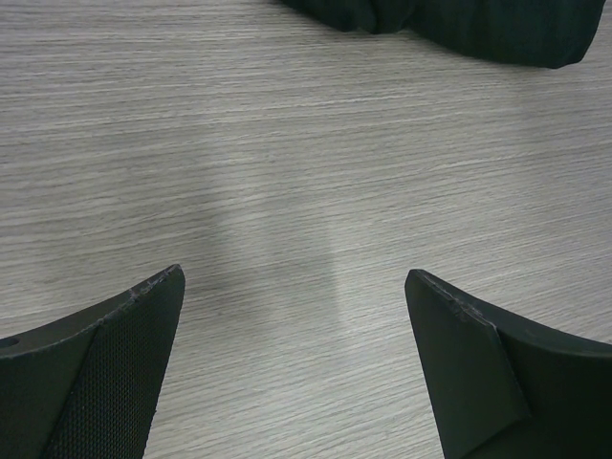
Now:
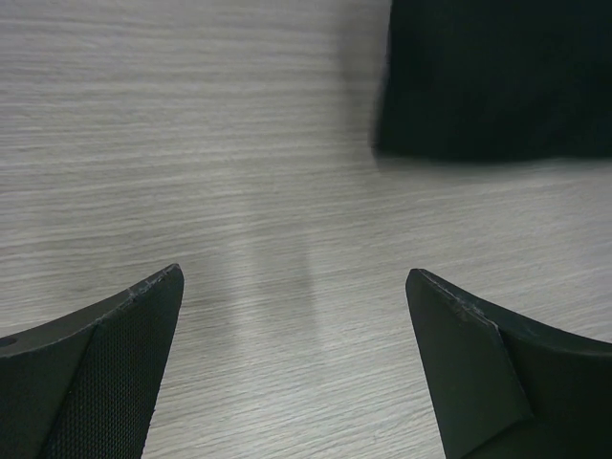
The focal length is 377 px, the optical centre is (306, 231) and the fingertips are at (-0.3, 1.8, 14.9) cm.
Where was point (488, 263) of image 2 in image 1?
[515, 237]
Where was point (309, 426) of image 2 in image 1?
[314, 423]
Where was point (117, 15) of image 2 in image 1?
out of view
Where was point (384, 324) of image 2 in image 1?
[398, 310]
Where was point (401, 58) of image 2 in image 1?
out of view
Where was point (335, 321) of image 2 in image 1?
[342, 308]
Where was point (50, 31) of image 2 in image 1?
out of view
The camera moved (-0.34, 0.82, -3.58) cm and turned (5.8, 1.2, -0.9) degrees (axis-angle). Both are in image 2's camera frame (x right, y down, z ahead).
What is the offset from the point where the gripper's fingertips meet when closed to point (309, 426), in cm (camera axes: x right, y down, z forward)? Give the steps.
In image 1: (314, 423)
Lens distortion: small
Without the rotation = (314, 423) rotated by (-5.8, -1.2, 0.9) degrees = (303, 474)
Shift in y = 474 − 426 = 48 px
Pixels from centre = 474 − 231 = 243 px
Depth = (focal length × move down − pixels from centre × move ahead) / shift = (377 × 0.82 − 243 × (-3.58)) / 48 = (309.14 − (-869.94)) / 48 = 1179.08 / 48 = 24.6 cm
Right of the camera = (x − centre x) × depth / focal length = (309 − 306) × 24.6 / 377 = 0.2 cm
Down from the camera = (y − centre y) × depth / focal length = (426 − 231) × 24.6 / 377 = 12.7 cm
From the fingertips = (right, down, depth) − fingertips = (0.2, 12.7, 24.6) − (-0.3, 1.8, 14.9) = (0.5, 10.9, 9.7) cm
Between the fingers? no
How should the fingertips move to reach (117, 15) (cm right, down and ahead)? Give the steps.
In image 1: out of view, so can't triangulate
Depth ≈ 25.4 cm
Right of the camera ≈ -13.0 cm
Down from the camera ≈ -14.8 cm
From the fingertips = (right, down, depth) − fingertips = (-13.0, -14.8, 25.4) − (-0.3, 1.8, 14.9) = (-12.7, -16.6, 10.5) cm
Between the fingers? no
